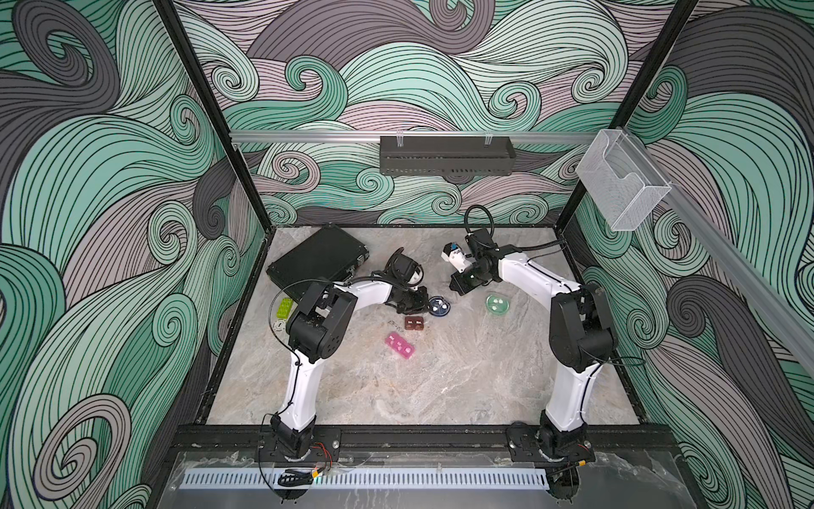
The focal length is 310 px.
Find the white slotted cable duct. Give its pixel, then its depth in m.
(328, 479), 0.712 m
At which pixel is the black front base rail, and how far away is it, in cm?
(427, 436), 77.3 cm
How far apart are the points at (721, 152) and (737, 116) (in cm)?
7.1
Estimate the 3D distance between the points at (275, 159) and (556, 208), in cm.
105.9
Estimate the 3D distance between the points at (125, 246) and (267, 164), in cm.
53.8
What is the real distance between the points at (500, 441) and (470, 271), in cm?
42.7
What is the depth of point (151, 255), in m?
0.703
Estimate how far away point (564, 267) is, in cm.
111.2
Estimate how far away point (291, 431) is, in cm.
63.4
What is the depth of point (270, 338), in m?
0.929
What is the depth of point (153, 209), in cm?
70.4
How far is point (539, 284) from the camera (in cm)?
58.7
